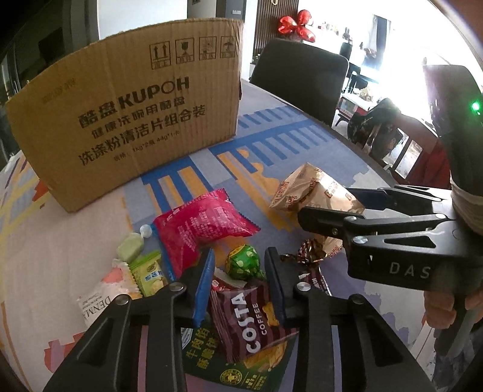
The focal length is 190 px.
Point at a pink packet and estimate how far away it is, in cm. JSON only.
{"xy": [208, 218], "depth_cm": 12.7}
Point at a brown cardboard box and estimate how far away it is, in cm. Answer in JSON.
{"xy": [138, 99], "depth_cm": 11.9}
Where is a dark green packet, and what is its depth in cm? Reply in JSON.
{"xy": [203, 359], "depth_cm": 7.7}
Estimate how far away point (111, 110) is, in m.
0.110
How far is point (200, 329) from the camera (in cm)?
8.6
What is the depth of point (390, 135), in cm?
38.4
